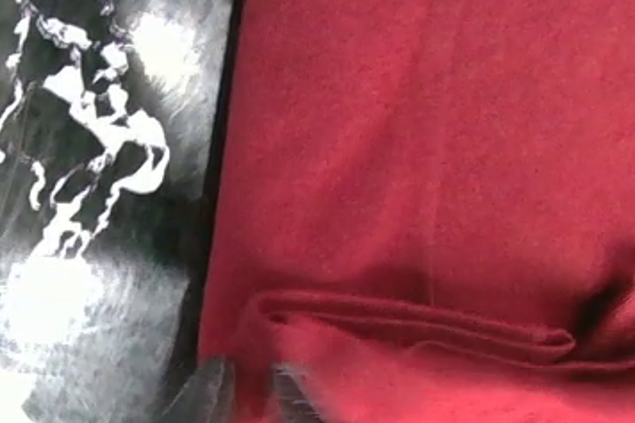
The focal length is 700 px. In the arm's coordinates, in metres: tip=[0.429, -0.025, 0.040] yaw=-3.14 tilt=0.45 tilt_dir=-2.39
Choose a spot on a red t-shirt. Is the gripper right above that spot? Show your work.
Red t-shirt: at (523, 218)
Going straight down, the gripper lands at: (212, 310)
Gap right in the image ≈ 0.090 m
Gap up in the image ≈ 0.011 m
Image right, in the arm's axes = (cos(yaw), sin(yaw)) = (cos(-3.14), sin(-3.14)) = (-1.000, -0.002)
Image up, in the arm's axes = (-sin(yaw), cos(yaw)) = (0.002, -1.000)
Move = gap right × image right + gap up × image up = 0.090 × (-1.000, -0.002) + 0.011 × (0.002, -1.000) = (-0.090, -0.011) m
Target = tip + move = (0.429, -0.025) + (-0.090, -0.011) = (0.339, -0.036) m
Length of the move = √((-0.090)² + (-0.011)²) = 0.091 m
Lined up (within 0.02 m)? 0.091 ≥ 0.02, so no
